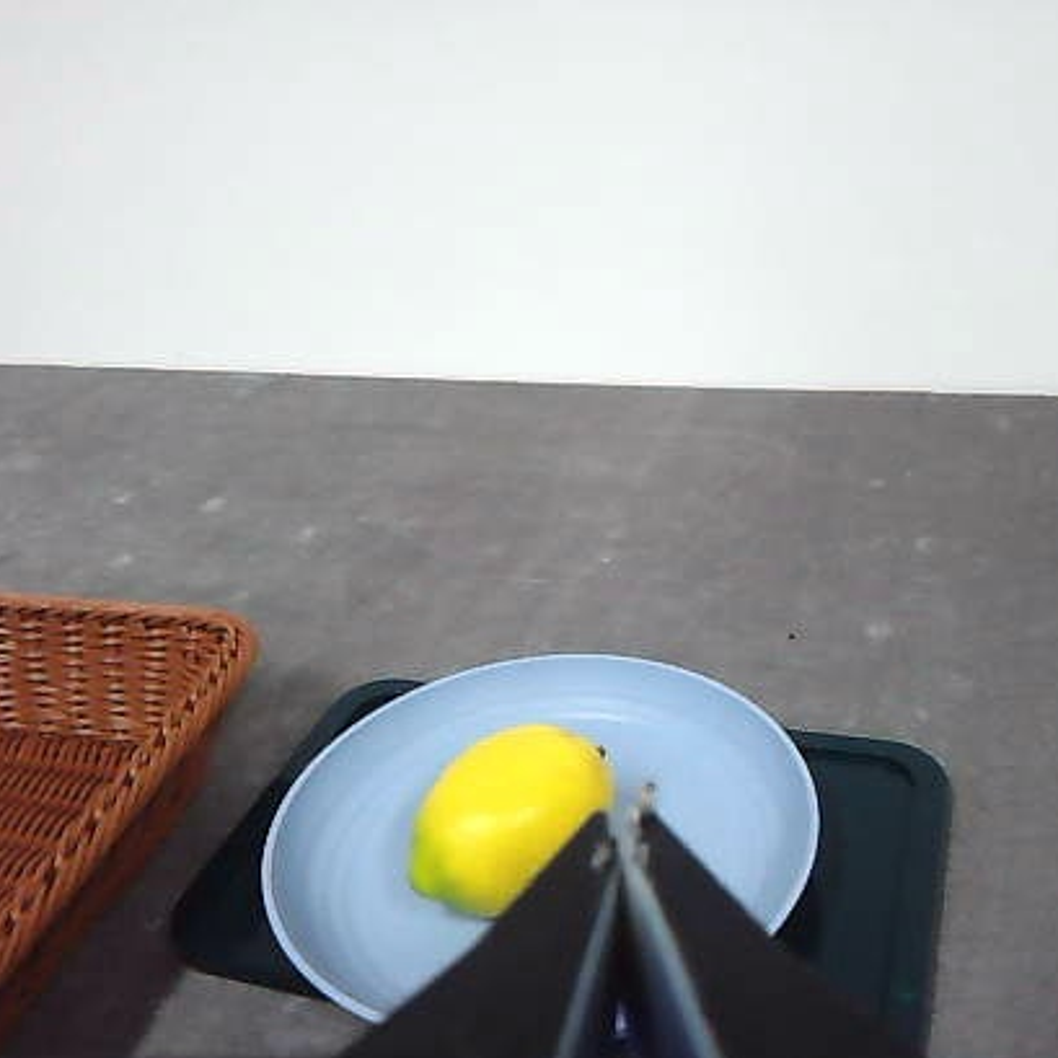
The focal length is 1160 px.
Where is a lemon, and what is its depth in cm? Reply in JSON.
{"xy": [516, 795], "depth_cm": 38.7}
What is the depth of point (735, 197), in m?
0.709
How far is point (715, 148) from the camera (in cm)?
69.7
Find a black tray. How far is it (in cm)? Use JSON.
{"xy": [867, 917], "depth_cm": 40.1}
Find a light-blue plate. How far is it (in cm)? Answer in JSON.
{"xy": [350, 919], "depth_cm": 40.8}
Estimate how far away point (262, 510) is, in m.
0.687
